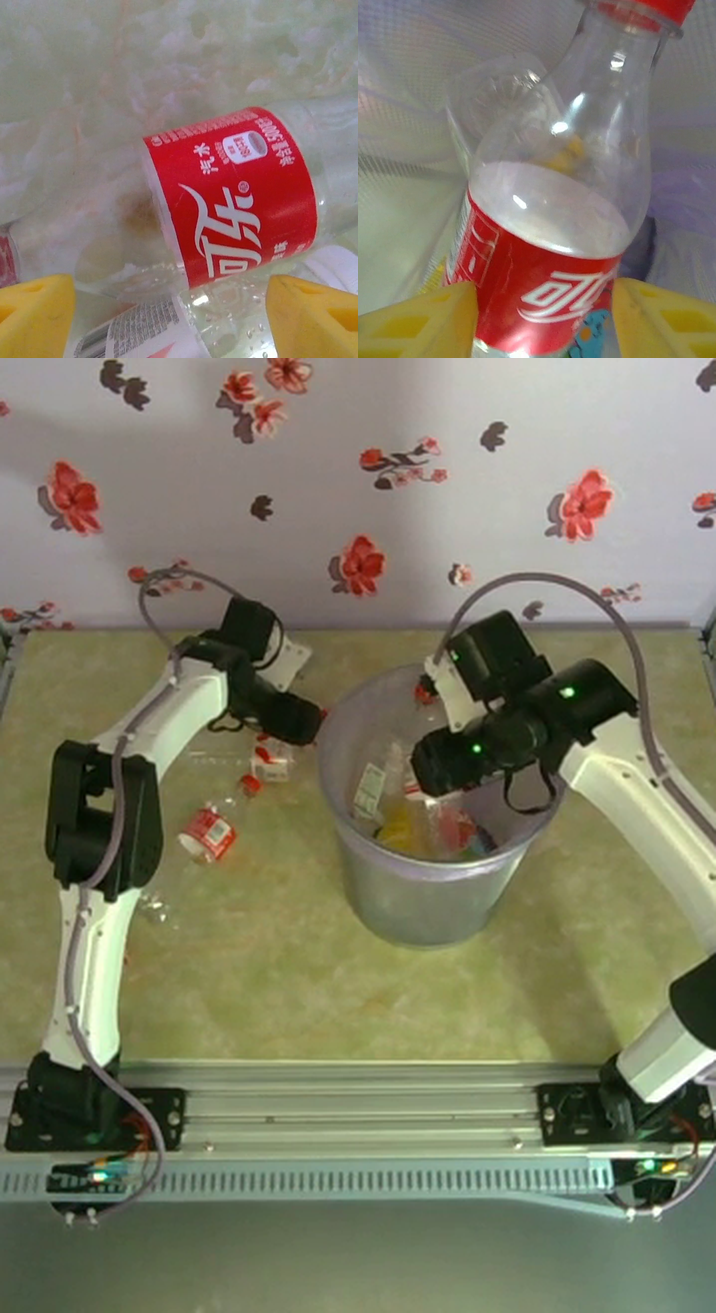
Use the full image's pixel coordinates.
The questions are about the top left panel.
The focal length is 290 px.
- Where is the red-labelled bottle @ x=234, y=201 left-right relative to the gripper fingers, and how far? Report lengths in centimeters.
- 1.9cm to the right, more or less.
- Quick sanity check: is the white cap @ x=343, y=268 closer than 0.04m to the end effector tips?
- No.
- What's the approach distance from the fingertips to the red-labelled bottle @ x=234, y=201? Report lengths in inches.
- Estimated 0.2in.
